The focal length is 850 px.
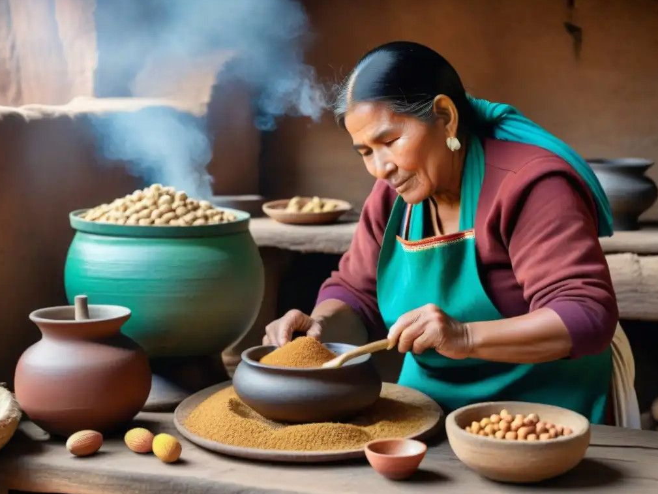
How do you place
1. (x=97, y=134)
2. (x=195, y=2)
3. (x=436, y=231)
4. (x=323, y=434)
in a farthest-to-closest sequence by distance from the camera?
1. (x=195, y=2)
2. (x=97, y=134)
3. (x=436, y=231)
4. (x=323, y=434)

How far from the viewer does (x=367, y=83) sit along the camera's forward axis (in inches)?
70.6

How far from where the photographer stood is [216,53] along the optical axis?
13.3 ft

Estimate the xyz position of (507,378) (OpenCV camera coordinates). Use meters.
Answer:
(0.41, 0.30, 1.95)

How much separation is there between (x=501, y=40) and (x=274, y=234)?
5.23ft

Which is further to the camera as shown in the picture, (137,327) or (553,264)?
(137,327)

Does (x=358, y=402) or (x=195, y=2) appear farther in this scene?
(x=195, y=2)

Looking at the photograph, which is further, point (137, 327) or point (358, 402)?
point (137, 327)

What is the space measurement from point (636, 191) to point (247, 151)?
74.9 inches

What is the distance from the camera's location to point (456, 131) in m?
1.85

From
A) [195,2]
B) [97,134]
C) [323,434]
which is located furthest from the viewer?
[195,2]

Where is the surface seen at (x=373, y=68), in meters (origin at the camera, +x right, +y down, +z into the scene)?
(0.09, -0.37, 1.79)

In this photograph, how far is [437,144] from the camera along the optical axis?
1824 millimetres

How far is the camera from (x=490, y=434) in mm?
1522

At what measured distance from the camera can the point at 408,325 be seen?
1652 mm

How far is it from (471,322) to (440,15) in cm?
297

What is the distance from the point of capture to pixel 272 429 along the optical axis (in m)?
1.65

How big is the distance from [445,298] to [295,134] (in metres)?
2.84

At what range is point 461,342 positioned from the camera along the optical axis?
1641 mm

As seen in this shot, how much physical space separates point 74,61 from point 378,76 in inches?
104

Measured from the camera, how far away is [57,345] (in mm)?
1722

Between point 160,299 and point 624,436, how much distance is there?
108cm

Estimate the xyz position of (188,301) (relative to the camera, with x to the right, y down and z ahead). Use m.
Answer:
(-0.34, 0.13, 2.05)
